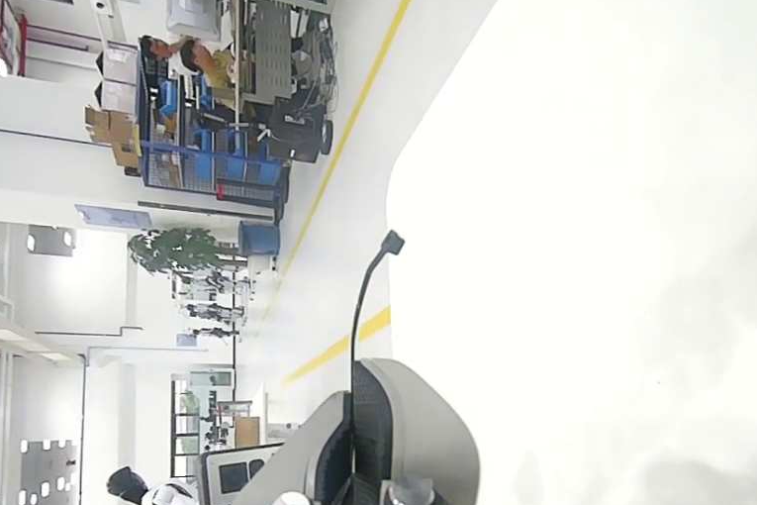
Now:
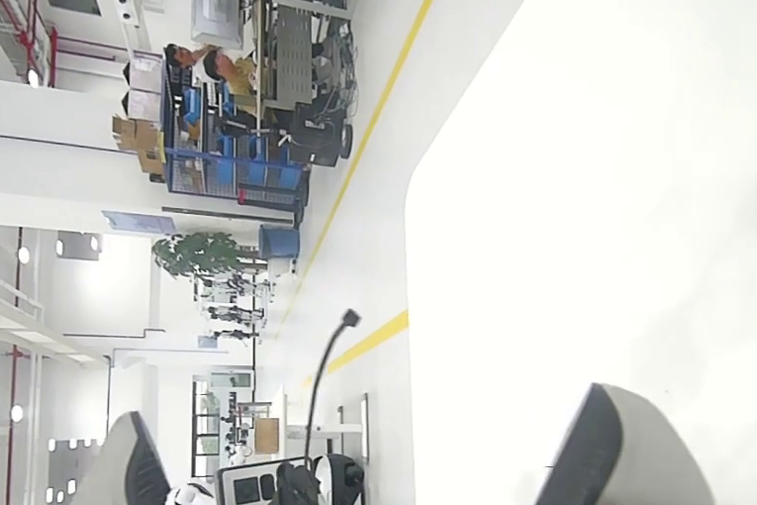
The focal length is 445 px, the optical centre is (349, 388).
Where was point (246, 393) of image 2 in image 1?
[227, 392]
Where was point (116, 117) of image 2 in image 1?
[89, 108]
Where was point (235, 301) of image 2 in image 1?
[214, 298]
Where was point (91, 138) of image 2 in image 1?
[63, 129]
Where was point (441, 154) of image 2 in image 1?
[424, 143]
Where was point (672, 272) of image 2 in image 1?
[666, 257]
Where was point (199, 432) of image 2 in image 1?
[178, 431]
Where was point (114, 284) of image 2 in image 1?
[88, 281]
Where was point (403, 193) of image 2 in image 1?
[384, 190]
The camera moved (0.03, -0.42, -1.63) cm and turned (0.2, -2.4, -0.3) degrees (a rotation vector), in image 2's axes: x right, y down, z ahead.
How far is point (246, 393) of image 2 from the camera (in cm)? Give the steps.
In image 1: (227, 392)
Lens distortion: small
With the camera's turn undone = (227, 392) rotated by (-0.2, 2.4, 0.3) degrees = (247, 393)
Disparity in x = 247 - 246 = 1 px, too small to triangulate
Depth ≈ 674.7 cm
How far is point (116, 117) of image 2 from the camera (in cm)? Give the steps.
In image 1: (89, 108)
Lens distortion: small
With the camera's turn undone = (89, 108) rotated by (-0.2, 2.4, 0.3) degrees = (115, 115)
Disparity in y = 115 - 117 = -2 px, too small to triangulate
Depth ≈ 435.0 cm
